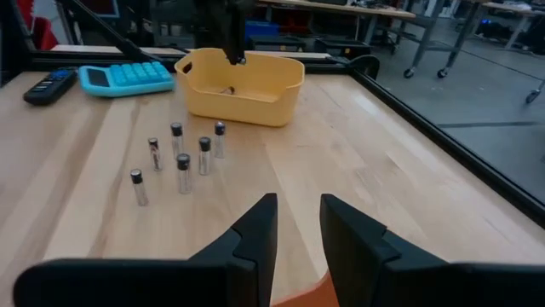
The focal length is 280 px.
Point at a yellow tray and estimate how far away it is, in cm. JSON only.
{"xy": [266, 81], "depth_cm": 52.5}
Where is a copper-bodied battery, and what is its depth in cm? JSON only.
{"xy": [137, 179], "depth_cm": 27.2}
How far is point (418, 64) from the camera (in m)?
3.296
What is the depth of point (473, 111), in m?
2.546
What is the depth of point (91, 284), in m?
0.035
